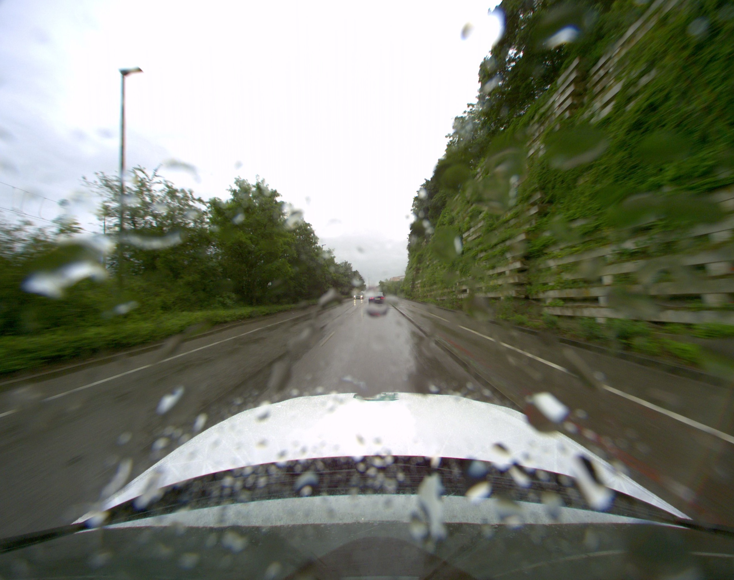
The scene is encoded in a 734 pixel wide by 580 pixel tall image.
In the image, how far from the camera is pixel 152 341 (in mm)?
7596

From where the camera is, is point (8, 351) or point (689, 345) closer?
point (689, 345)

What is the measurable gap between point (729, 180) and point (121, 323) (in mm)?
14558

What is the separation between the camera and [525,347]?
615 centimetres

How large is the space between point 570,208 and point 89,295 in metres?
15.3

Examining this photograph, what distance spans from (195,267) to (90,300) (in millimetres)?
4964

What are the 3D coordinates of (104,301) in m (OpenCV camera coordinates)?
(-7.16, 0.35, 7.35)

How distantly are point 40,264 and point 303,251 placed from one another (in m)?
18.5

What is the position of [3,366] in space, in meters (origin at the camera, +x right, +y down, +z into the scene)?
(-6.26, 1.30, 4.66)

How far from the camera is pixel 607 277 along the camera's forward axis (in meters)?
7.67

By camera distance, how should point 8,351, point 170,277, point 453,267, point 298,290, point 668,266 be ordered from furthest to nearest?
point 298,290 → point 453,267 → point 170,277 → point 668,266 → point 8,351

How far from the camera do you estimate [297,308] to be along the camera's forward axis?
22.0 metres

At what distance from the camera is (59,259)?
6.15 metres

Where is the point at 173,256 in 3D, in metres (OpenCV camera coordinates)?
(-8.41, -1.33, 11.63)

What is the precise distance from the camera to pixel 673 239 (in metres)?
5.92

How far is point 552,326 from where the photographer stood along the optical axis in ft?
25.1

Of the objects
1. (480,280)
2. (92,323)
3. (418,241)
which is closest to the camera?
(92,323)

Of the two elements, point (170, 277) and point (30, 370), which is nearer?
point (30, 370)

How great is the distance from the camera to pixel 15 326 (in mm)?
5797

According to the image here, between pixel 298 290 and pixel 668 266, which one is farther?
pixel 298 290

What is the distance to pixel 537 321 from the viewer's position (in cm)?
812

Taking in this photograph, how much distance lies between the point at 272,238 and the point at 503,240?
42.5 ft

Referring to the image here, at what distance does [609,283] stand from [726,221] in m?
2.56
